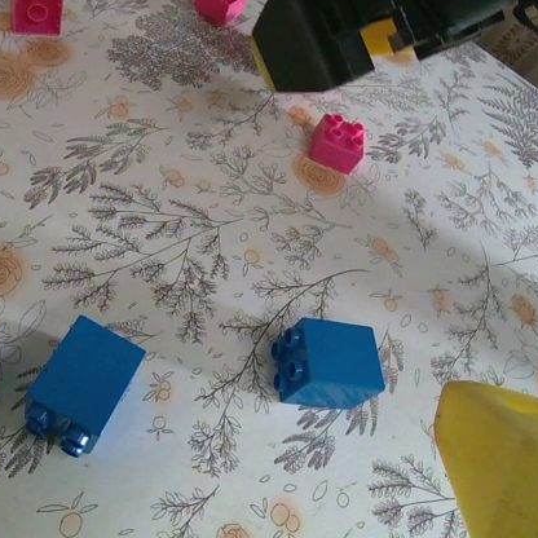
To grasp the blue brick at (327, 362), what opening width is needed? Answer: ~5.0cm.
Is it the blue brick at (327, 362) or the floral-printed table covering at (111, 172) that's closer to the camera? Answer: The blue brick.
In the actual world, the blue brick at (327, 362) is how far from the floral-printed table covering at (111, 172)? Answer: ~15.9cm.
